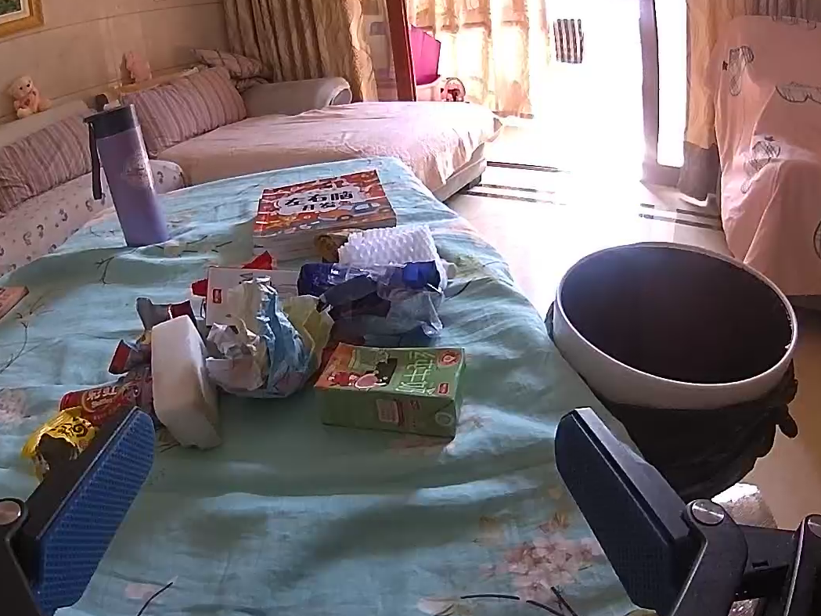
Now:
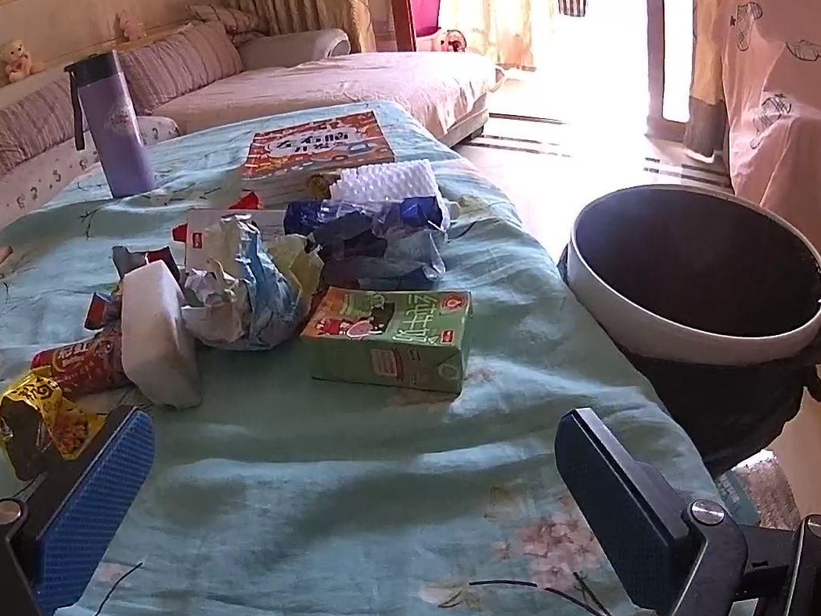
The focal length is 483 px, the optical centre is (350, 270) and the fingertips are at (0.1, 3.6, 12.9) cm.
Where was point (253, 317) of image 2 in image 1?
[272, 369]
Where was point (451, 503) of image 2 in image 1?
[444, 531]
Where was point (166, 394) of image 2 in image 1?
[192, 435]
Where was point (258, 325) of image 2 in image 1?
[276, 377]
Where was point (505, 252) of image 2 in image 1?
[497, 310]
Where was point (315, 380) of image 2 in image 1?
[326, 425]
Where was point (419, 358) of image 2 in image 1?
[418, 407]
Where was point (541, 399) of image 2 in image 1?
[525, 443]
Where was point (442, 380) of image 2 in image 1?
[438, 426]
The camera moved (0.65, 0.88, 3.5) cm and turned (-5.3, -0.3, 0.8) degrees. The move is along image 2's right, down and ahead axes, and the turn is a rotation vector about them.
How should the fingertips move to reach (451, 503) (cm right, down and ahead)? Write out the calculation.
Same point in image 1: (444, 531)
Lens distortion: too large to triangulate
Depth ≈ 17.9 cm
Right of the camera ≈ 4.1 cm
Down from the camera ≈ 9.6 cm
From the fingertips = (right, down, depth) - fingertips = (4.1, 9.6, 17.9) - (0.1, 3.6, 12.9) = (4.0, 6.0, 5.0) cm
Between the fingers? no
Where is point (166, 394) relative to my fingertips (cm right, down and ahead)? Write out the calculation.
Same point in image 1: (192, 435)
Lens distortion: noticeable, but triangulation still works here
With the camera's turn undone = (192, 435) rotated by (5.3, 0.3, -0.8) degrees = (201, 388)
Disparity in x = 201 - 166 = 35 px
Pixels from centre = 201 - 350 = -149 px
Depth = (focal length × move right - pixels from centre × move ahead) / disparity = (483 × 0.65 - (-149) × 3.5) / 35 = (313.95 - (-521.5)) / 35 = 835.45 / 35 = 23.9 cm
Right of the camera ≈ -9.9 cm
Down from the camera ≈ 6.6 cm
From the fingertips = (right, down, depth) - fingertips = (-9.9, 6.6, 23.9) - (0.1, 3.6, 12.9) = (-10.0, 3.0, 11.0) cm
Between the fingers? no
